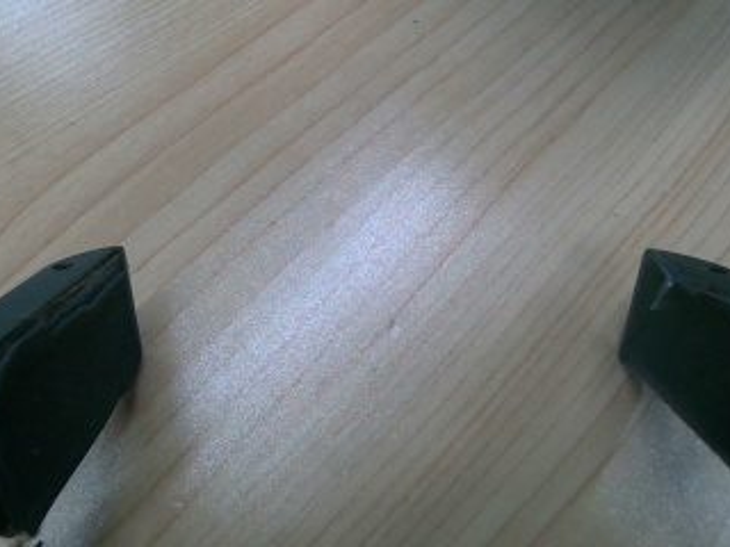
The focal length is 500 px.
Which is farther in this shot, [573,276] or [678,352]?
[573,276]

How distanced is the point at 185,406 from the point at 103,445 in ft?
0.052

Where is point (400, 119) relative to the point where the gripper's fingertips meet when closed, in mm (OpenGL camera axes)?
(2, 43, -6)

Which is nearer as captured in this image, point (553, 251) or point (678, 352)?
point (678, 352)

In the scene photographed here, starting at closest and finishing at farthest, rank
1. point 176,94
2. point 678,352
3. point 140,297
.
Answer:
point 678,352 < point 140,297 < point 176,94

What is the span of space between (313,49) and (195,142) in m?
0.040

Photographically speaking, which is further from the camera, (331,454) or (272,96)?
(272,96)

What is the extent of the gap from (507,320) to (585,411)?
0.072 feet

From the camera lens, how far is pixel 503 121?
0.392 feet

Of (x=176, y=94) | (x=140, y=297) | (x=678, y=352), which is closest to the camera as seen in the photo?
(x=678, y=352)

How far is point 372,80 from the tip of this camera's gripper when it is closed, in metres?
0.056

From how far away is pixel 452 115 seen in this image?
12.0cm

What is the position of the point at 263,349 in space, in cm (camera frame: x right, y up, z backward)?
(-2.0, -1.5, -9.5)

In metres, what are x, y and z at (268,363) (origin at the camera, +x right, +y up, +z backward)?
(-0.019, -0.017, -0.094)

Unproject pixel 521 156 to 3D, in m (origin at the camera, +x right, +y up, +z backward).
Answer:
(0.036, 0.027, -0.116)

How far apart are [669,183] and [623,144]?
1.3 cm

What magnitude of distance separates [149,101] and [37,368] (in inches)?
3.12

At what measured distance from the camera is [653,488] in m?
0.089

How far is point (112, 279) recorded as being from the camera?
0.246 feet

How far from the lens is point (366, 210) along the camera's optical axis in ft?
0.356

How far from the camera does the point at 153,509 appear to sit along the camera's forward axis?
84 millimetres

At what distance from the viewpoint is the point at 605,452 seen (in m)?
0.091

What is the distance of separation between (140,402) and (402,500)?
2.01 inches

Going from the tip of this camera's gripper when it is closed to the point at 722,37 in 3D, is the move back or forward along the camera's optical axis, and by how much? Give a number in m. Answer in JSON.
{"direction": "forward", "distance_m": 0.020}

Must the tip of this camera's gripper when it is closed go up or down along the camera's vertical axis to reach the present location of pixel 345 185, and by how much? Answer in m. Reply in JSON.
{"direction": "up", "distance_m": 0.026}

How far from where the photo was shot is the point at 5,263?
0.326ft

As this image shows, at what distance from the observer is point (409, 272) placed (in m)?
0.103
